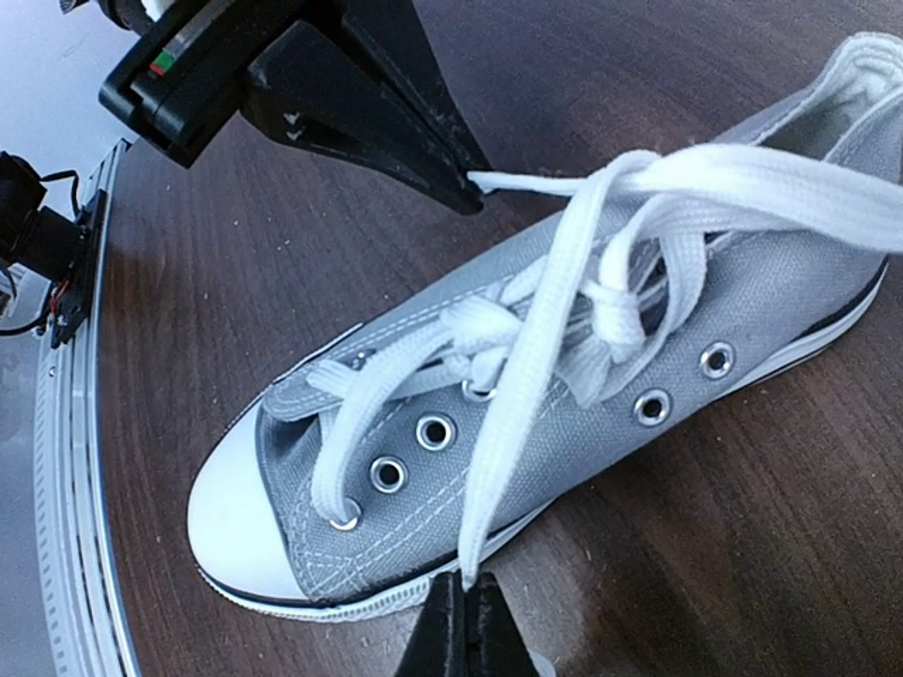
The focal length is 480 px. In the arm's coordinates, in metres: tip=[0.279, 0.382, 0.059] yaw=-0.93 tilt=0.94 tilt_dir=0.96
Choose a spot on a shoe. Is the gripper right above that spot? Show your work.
Shoe: at (700, 268)
Going straight down, the gripper lands at: (525, 579)
Gap right in the picture ≈ 0.056 m
Gap up in the picture ≈ 0.055 m
Picture right, in the arm's axes = (cos(yaw), sin(yaw)) = (cos(-0.93), sin(-0.93)) = (0.598, -0.802)
Picture up, in the arm's axes = (-sin(yaw), cos(yaw)) = (0.802, 0.598)
Move = gap right * picture right + gap up * picture up = 0.056 * (0.598, -0.802) + 0.055 * (0.802, 0.598) = (0.078, -0.012) m
Goal = tip + move = (0.279, 0.382) + (0.078, -0.012) = (0.357, 0.370) m
Length of the move = sqrt(0.078^2 + (-0.012)^2) = 0.079 m
Lined up (within 0.02 m)? 0.079 >= 0.02, so no
